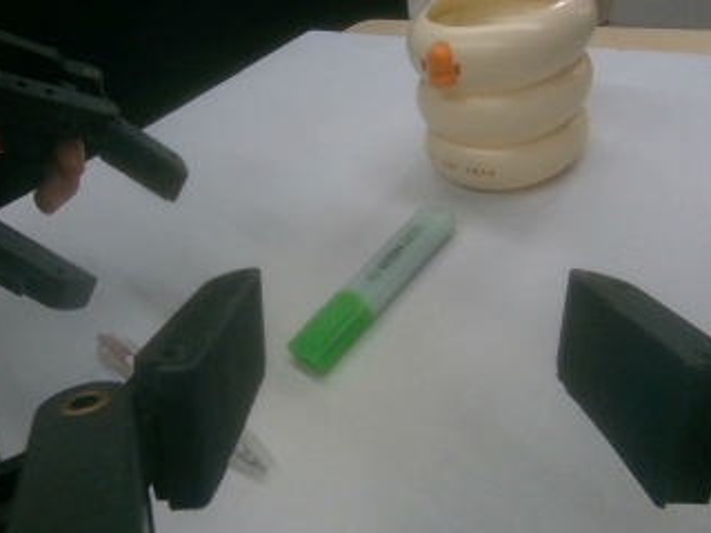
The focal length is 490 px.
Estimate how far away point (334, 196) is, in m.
0.339
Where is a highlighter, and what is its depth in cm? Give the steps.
Location: (369, 292)
Edges: (357, 272), (390, 302)
Apparent size = sqrt((390 - 357)**2 + (302 - 272)**2) = 45 px
True size ~ 2.3 cm
Depth = focal length * true size / apparent size = 490 * 2.3 / 45 = 25.0 cm
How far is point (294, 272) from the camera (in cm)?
29.0
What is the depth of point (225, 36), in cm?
74.3
